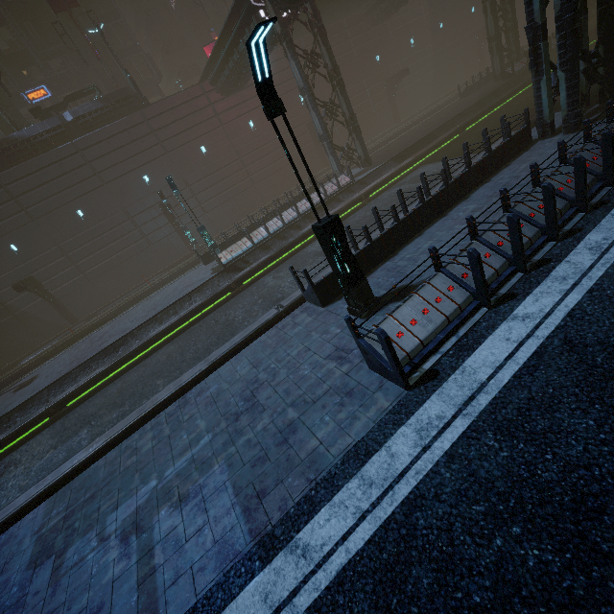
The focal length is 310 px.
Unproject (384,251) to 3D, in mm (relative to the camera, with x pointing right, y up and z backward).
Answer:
(2384, 1703, -9477)

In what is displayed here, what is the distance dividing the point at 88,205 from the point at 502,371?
32.0 metres

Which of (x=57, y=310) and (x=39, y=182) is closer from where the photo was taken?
(x=39, y=182)

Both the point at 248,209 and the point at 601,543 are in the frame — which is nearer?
the point at 601,543

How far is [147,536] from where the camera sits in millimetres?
5176

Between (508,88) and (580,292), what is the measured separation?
30.4m

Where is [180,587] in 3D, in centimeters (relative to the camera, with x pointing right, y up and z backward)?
(-174, -387, -423)

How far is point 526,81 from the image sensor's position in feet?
80.4

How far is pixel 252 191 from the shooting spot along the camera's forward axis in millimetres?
32500

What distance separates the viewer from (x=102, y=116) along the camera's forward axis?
25625 millimetres

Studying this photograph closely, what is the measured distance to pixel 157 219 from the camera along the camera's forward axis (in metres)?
28.7

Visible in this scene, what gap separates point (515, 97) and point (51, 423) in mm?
36847

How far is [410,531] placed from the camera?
3.55 m

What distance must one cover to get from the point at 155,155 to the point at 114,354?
20.0m

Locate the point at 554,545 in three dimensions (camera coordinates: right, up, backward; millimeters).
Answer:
(2370, -2287, -2945)

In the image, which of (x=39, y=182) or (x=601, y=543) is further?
(x=39, y=182)

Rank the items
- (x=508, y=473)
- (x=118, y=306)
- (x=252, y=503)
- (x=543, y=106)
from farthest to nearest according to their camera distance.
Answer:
1. (x=118, y=306)
2. (x=543, y=106)
3. (x=252, y=503)
4. (x=508, y=473)

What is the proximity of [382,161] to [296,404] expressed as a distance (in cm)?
2170

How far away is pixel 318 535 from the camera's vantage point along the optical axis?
397 cm

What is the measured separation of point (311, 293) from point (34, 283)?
27.0 metres

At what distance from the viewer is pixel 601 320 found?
15.1 feet

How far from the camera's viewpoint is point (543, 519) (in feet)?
10.3

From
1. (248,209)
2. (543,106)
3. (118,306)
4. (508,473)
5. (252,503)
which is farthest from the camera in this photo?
(248,209)
